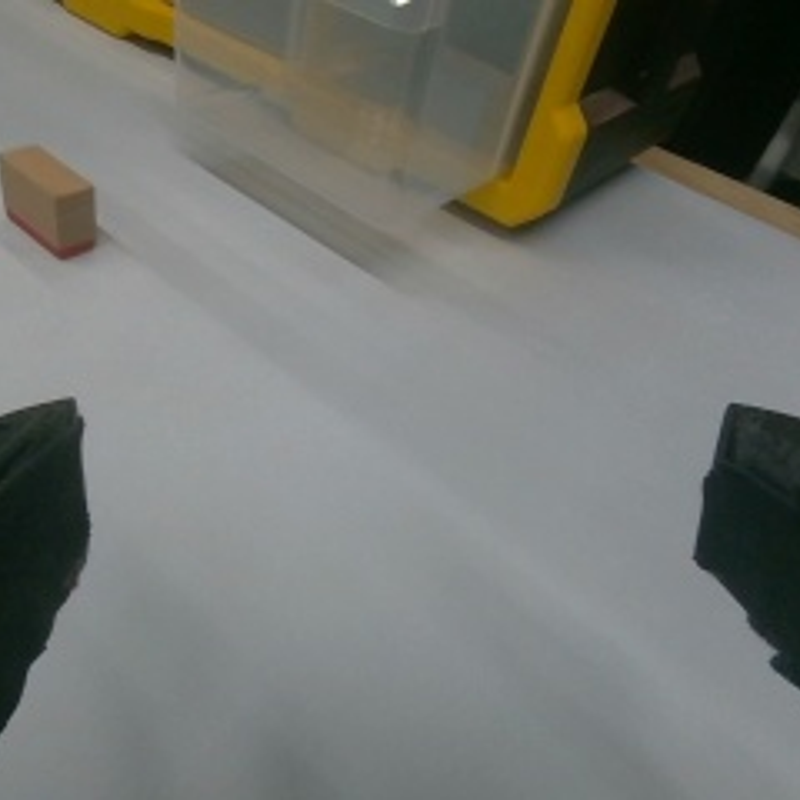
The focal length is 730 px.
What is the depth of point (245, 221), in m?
0.282
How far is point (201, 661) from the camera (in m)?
0.151
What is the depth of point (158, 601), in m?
0.159
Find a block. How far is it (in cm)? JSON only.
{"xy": [48, 191], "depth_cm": 23.0}
